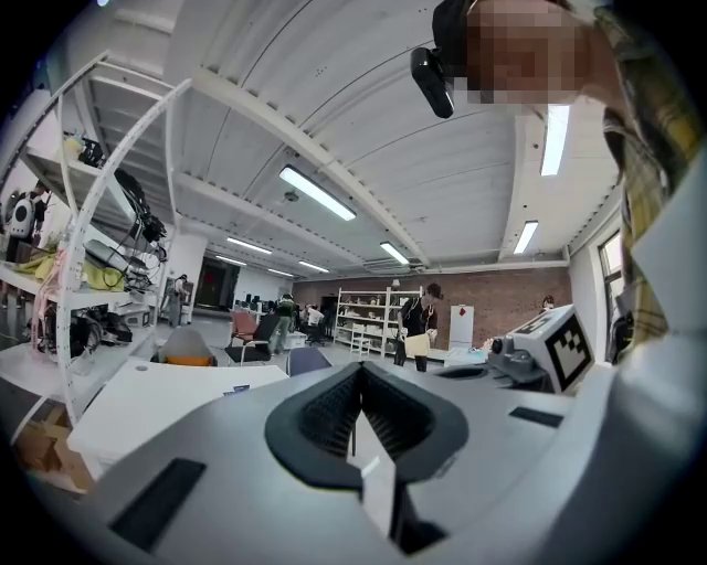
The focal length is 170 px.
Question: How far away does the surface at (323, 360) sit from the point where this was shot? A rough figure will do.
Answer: The surface at (323, 360) appears at a camera distance of 134 centimetres.

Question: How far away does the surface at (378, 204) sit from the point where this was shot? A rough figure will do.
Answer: The surface at (378, 204) appears at a camera distance of 253 centimetres.

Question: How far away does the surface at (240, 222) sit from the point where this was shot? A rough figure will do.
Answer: The surface at (240, 222) appears at a camera distance of 344 centimetres.

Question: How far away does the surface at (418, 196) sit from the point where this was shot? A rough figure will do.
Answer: The surface at (418, 196) appears at a camera distance of 231 centimetres.

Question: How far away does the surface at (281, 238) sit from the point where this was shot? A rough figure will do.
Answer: The surface at (281, 238) appears at a camera distance of 427 centimetres.

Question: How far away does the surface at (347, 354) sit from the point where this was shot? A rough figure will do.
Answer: The surface at (347, 354) appears at a camera distance of 428 centimetres.

